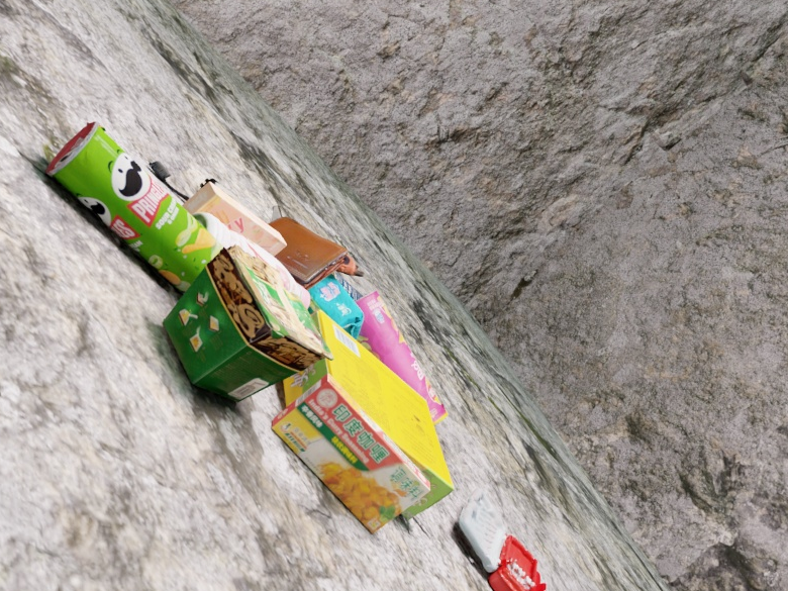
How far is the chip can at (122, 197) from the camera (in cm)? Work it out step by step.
Edges: (66, 142), (205, 267)
Real span across the line of sight ≈ 19.2 cm
Apparent span = √((205 − 66)² + (267 − 142)²) = 187 px
Focal length ≈ 930 px
Depth = focal length × real span / apparent span = 930 × 19.2 / 187 = 95.5 cm
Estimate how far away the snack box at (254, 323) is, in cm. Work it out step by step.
Edges: (221, 249), (285, 378)
Real span across the line of sight ≈ 13.5 cm
Apparent span = √((285 − 221)² + (378 − 249)²) = 144 px
Depth = focal length × real span / apparent span = 930 × 13.5 / 144 = 87.2 cm
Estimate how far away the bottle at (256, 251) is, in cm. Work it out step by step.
Edges: (195, 214), (310, 296)
Real span across the line of sight ≈ 16.8 cm
Apparent span = √((310 − 195)² + (296 − 214)²) = 141 px
Depth = focal length × real span / apparent span = 930 × 16.8 / 141 = 110.8 cm
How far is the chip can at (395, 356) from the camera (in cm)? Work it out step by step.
Edges: (363, 295), (437, 423)
Real span across the line of sight ≈ 21.5 cm
Apparent span = √((437 − 363)² + (423 − 295)²) = 148 px
Depth = focal length × real span / apparent span = 930 × 21.5 / 148 = 135.1 cm
